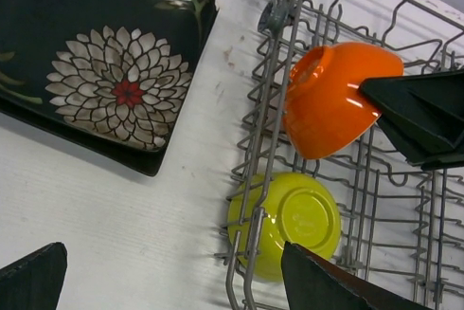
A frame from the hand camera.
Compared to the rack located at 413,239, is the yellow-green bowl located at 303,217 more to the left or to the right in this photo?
left

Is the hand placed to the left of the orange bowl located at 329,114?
Yes

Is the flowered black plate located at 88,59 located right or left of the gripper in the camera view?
left

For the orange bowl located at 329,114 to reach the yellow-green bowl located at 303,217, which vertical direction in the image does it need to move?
down

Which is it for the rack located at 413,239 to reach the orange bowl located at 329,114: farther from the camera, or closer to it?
closer

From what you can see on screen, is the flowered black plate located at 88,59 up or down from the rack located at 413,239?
up

